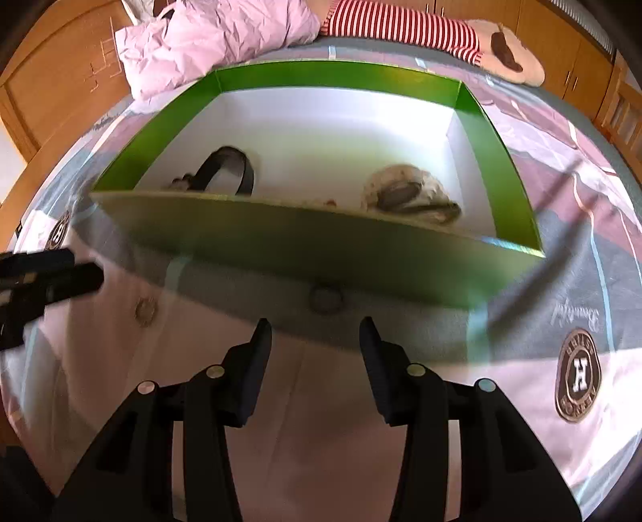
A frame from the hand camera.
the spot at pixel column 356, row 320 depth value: 140 mm
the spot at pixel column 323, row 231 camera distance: 100 mm
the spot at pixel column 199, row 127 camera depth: 220 mm
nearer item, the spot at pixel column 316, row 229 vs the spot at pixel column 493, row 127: The spot at pixel column 316, row 229
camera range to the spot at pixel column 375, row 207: 152 mm
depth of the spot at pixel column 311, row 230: 101 mm
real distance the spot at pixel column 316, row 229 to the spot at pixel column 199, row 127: 221 mm
